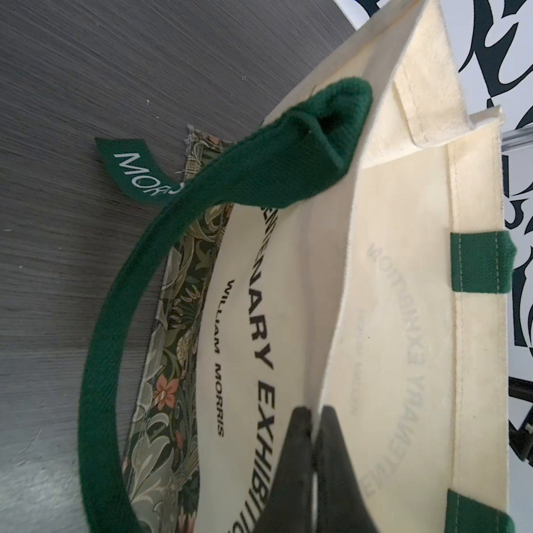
| remaining stroke from fingertips to the canvas bag at (399, 237) | 13.6 cm. |
| lateral move to align with the canvas bag at (399, 237) | 7.0 cm right. |
